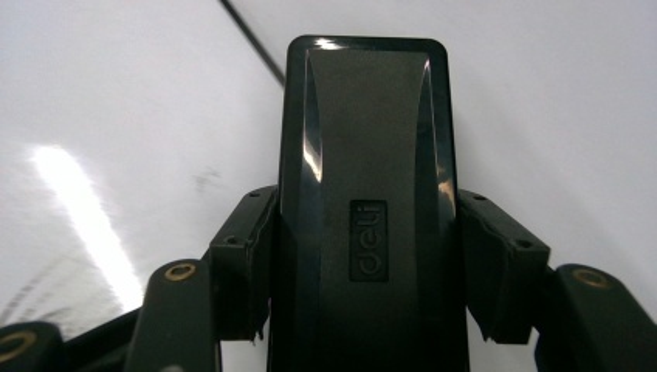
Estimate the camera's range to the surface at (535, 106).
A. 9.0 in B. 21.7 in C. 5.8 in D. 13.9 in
C.
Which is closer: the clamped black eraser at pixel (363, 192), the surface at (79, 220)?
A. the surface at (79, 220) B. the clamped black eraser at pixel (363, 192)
B.
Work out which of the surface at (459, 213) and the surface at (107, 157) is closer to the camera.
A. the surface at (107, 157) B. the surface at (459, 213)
B.
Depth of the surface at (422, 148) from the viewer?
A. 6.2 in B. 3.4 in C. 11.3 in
B.
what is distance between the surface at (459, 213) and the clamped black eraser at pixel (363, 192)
1.0 in
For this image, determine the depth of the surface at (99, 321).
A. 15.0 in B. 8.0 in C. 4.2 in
C.
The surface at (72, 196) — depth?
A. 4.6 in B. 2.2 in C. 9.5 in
A.
